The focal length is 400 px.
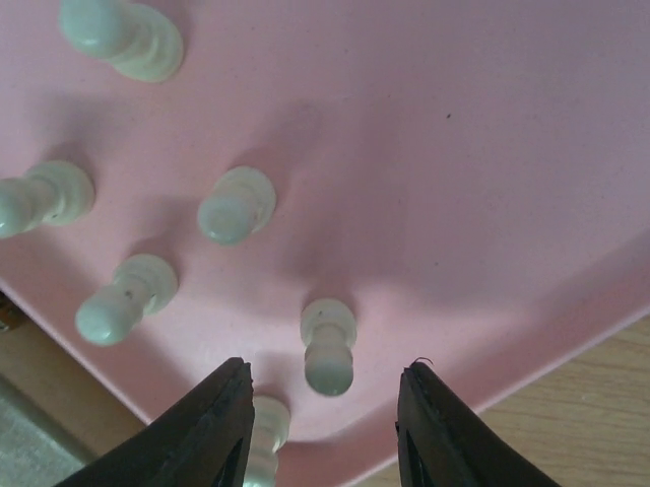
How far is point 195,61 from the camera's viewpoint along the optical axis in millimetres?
94

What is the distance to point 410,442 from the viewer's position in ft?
0.279

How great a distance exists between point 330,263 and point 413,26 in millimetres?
61

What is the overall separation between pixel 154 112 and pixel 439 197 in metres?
0.074

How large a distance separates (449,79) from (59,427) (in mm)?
131

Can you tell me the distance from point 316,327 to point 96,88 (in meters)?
0.081

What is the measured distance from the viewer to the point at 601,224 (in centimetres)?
10.5

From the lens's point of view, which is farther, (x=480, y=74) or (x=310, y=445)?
(x=310, y=445)

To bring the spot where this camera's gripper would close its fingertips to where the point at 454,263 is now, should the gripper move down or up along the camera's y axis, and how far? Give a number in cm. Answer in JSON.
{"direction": "up", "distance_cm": 2.8}

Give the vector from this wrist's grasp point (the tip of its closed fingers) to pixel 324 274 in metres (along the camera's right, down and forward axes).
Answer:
(-0.001, -0.025, 0.014)

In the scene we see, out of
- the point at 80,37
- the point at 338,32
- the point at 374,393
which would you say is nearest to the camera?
the point at 80,37

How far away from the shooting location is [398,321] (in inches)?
4.45

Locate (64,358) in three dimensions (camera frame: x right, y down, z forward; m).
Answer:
(-0.074, 0.033, 0.112)

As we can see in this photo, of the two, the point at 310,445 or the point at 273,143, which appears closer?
the point at 273,143

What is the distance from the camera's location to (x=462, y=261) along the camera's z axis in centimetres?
10.8

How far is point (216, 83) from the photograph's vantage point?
0.095 m

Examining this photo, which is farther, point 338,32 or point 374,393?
point 374,393

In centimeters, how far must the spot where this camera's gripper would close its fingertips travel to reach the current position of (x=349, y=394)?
2.8

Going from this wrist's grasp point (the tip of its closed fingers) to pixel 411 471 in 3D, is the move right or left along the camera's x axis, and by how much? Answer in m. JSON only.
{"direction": "right", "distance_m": 0.017}

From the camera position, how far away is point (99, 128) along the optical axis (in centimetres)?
9.8

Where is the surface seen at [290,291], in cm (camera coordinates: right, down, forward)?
(-1.0, 1.4, 11.0)

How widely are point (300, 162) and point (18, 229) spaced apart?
6.2 cm

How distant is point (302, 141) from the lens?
0.099 metres

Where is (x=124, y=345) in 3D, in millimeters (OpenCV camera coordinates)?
(-56, 29, 111)

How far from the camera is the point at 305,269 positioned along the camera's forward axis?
10.9cm

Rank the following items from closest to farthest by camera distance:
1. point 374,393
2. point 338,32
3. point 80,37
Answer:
point 80,37
point 338,32
point 374,393

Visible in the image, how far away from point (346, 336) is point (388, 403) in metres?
0.030
